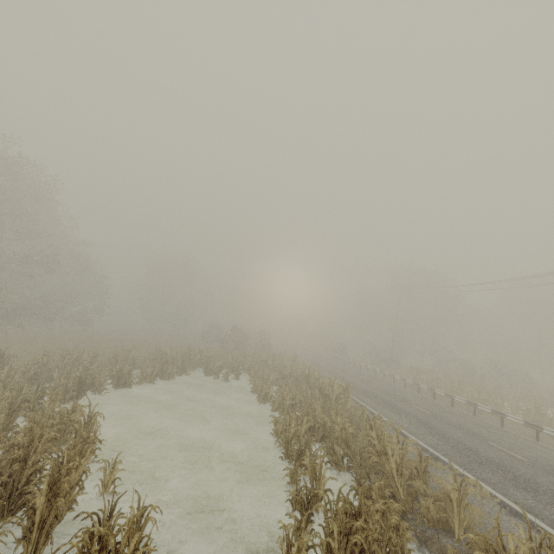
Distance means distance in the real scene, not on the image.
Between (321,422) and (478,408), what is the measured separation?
12980 millimetres

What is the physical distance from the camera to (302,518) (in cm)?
615

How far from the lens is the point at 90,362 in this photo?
16.0 metres

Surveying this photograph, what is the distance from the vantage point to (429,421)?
1521 centimetres

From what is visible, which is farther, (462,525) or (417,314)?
(417,314)

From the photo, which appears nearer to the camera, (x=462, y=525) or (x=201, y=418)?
(x=462, y=525)

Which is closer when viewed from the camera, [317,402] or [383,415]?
[317,402]

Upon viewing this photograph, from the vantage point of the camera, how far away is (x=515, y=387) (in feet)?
88.3

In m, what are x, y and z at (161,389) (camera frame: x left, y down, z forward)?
(7.92, 7.68, 18.98)

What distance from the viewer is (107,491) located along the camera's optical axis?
7.25 m

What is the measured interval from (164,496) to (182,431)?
4.98 metres

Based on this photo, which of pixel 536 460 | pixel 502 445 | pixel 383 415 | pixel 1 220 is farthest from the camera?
pixel 1 220

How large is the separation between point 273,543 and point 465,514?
5363 millimetres

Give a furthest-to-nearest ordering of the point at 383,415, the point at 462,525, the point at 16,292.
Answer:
the point at 16,292, the point at 383,415, the point at 462,525

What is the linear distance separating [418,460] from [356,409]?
522cm

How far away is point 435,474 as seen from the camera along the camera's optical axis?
9.55 metres
